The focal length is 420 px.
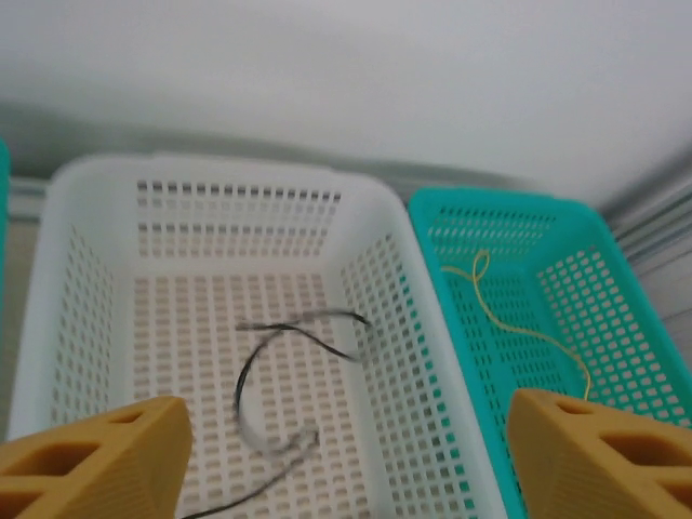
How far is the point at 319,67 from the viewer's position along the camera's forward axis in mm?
388

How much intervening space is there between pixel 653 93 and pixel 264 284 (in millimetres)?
496

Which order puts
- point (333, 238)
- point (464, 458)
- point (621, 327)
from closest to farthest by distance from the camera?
point (464, 458) → point (333, 238) → point (621, 327)

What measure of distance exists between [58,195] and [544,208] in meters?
0.449

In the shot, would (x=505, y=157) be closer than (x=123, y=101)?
No

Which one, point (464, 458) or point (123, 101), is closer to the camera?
point (464, 458)

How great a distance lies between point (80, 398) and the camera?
24.6cm

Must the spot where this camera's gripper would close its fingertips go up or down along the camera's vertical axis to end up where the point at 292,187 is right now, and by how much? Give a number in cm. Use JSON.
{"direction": "up", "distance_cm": 9.2}

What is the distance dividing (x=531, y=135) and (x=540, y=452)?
519 mm

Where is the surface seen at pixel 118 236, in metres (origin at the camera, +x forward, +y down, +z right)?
(0.318, -0.016, -0.170)

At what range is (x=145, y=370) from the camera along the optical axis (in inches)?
12.61

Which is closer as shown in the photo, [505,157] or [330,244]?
[330,244]

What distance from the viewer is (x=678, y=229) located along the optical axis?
611 millimetres

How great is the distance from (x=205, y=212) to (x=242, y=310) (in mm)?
92

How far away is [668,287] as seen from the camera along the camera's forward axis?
2.044 ft

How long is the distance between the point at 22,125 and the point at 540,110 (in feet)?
1.771

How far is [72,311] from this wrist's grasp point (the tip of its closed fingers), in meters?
0.226

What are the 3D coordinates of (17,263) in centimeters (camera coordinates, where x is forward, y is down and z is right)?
(32.7, 0.5, -25.4)

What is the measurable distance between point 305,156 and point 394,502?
1.183 ft

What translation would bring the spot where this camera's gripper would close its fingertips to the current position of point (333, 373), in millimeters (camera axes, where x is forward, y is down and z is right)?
(283, 70, -8)

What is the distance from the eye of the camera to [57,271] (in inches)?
9.47

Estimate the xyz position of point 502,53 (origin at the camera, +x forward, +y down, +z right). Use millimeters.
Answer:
(405, -197, 156)

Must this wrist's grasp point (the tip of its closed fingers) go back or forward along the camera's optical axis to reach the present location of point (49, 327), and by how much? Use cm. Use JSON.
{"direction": "forward", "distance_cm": 13.1}

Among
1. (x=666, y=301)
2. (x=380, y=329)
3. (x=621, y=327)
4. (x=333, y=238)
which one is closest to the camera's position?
(x=380, y=329)

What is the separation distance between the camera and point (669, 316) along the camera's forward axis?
2.034ft

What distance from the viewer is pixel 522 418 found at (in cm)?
8.7

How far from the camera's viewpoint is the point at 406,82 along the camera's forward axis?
41.9 cm
